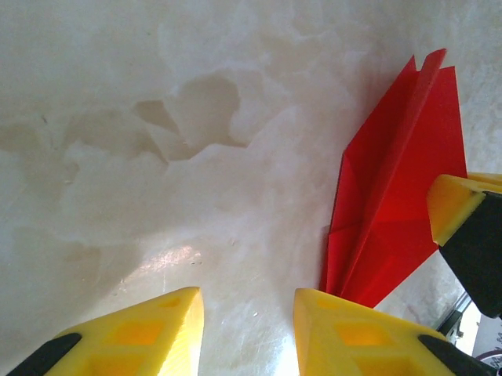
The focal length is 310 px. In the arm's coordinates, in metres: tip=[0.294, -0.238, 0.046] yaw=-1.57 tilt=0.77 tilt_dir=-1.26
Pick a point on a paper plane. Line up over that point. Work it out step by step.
Paper plane: pixel (392, 197)
Spot straight below the gripper: (189, 265)
Gap right in the image ≈ 0.128 m
Gap up in the image ≈ 0.010 m
Image right, in the arm's axes = (cos(yaw), sin(yaw)) = (cos(-1.57), sin(-1.57)) = (0.001, -1.000)
Image up, in the arm's axes = (-sin(yaw), cos(yaw)) = (1.000, 0.001)
Move = gap right × image right + gap up × image up = 0.128 × (0.001, -1.000) + 0.010 × (1.000, 0.001) = (0.010, -0.128) m
Goal = tip + move = (0.294, -0.238) + (0.010, -0.128) = (0.304, -0.366) m
Length of the move = √(0.010² + (-0.128)²) = 0.128 m
Lined up before the move (within 0.02 m)? 0.128 ≥ 0.02, so no
